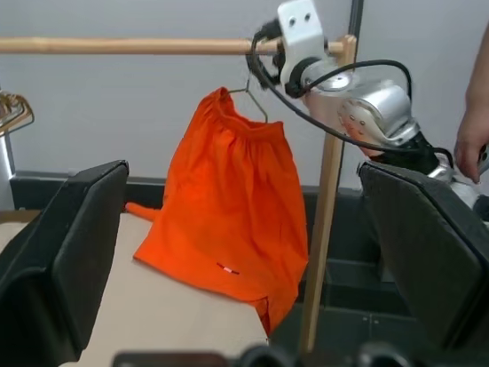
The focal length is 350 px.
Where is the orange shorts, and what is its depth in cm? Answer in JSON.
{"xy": [232, 198], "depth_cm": 59.0}
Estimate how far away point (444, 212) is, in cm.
7.1
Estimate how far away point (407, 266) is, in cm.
8.2
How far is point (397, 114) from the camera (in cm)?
33.2
